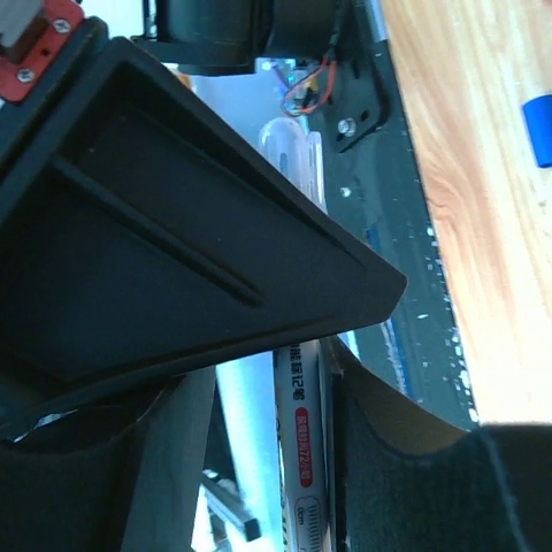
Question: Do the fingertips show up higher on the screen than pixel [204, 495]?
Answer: Yes

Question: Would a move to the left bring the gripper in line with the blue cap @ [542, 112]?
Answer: No

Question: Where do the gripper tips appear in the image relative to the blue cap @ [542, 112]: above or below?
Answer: Below

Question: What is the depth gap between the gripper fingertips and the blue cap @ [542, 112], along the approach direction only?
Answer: Approximately 12.3cm

